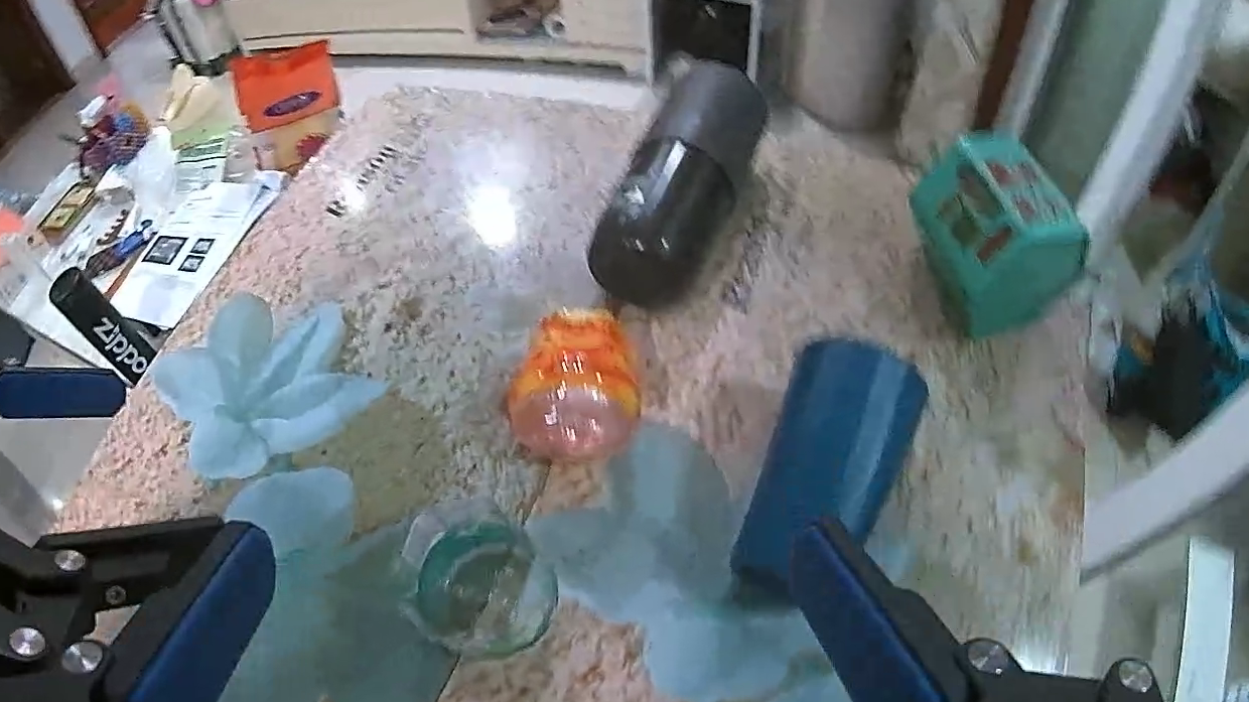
**Let me know whether the black bottle at x=657, y=232 exceeds 30 mm in width.
[A] No
[B] Yes**
B

**Which of these is closer to the viewer: the black bottle at x=657, y=232 or the blue cup?
[A] the blue cup
[B] the black bottle**
A

**What's the camera's distance to the teal box?
[A] 86 mm
[B] 181 mm
[C] 125 mm
[D] 264 mm**
D

**Please estimate how far the blue cup at x=852, y=405 lies from the black bottle at x=657, y=232.
[A] 139 mm
[B] 296 mm**
A

